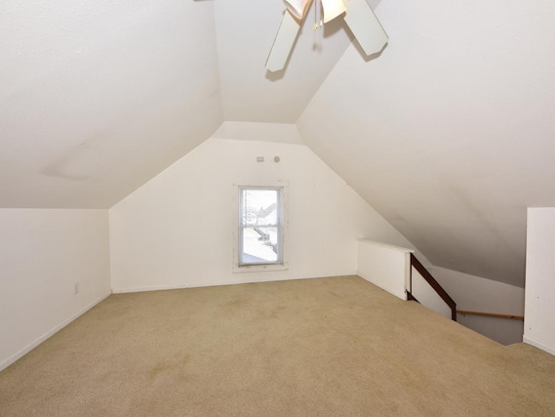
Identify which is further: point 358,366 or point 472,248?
point 472,248

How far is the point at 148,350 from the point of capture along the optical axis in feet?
6.97

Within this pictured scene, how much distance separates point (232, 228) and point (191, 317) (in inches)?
56.3

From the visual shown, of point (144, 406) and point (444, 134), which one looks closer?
point (144, 406)

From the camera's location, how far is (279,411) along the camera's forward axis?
1.46 metres

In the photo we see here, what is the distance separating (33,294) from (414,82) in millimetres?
3635

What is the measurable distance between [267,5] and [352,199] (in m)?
3.25

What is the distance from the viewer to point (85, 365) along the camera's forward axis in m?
1.92

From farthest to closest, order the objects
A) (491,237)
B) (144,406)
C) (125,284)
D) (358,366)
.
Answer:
(125,284), (491,237), (358,366), (144,406)

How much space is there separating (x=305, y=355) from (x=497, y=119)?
2.30m

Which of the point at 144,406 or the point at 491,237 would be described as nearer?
the point at 144,406

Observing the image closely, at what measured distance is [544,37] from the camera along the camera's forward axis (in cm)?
113

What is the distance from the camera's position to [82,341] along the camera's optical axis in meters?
2.26

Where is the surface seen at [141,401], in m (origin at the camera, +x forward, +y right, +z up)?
(1.56, -0.88, -1.26)

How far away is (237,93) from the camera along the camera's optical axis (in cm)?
271

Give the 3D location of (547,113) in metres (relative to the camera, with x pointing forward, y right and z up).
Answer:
(1.37, 1.63, 0.57)

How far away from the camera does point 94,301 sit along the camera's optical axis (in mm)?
3025

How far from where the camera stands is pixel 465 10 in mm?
1255

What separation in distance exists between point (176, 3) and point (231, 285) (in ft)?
11.0

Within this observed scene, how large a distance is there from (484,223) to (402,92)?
6.13ft

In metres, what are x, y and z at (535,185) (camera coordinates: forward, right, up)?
(1.82, 2.06, 0.19)

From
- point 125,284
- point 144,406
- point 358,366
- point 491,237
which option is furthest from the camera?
point 125,284

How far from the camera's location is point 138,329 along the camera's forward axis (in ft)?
8.10
